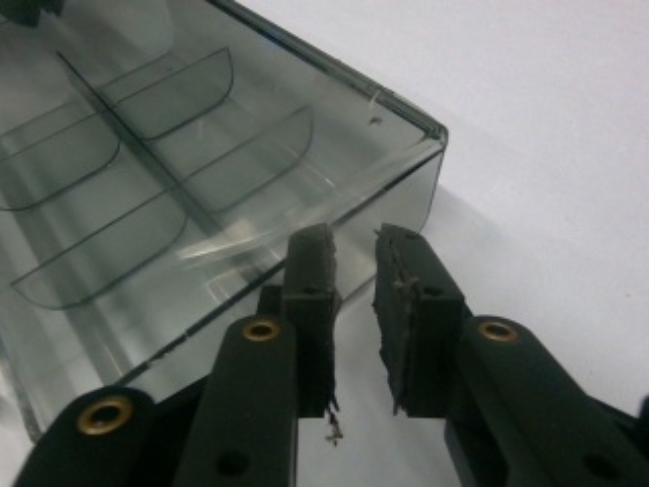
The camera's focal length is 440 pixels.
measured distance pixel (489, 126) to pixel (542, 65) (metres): 0.056
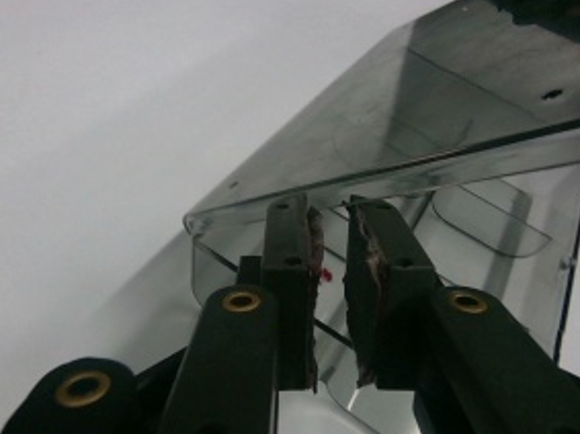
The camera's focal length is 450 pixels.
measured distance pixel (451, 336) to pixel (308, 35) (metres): 0.307
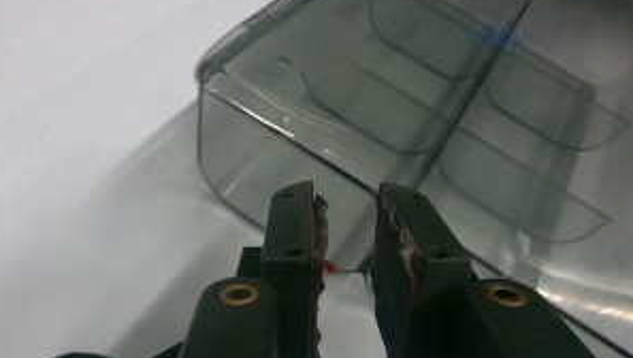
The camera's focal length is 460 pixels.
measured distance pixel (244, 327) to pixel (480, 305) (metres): 0.034
